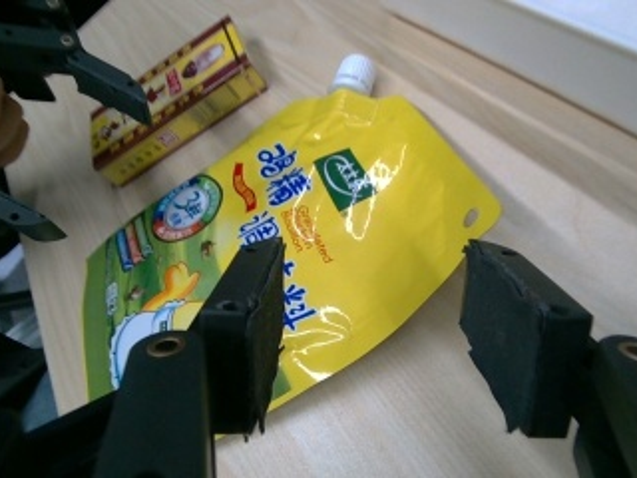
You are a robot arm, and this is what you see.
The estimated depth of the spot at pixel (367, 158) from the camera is 198 mm.
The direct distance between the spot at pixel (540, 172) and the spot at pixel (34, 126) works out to 415 mm.
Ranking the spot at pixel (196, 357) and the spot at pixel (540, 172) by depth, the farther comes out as the spot at pixel (540, 172).
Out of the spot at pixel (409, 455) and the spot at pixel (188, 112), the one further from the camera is the spot at pixel (188, 112).
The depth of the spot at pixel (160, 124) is 270 mm.
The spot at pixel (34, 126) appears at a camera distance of 393 mm.
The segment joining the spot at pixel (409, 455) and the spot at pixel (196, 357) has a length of 115 mm.
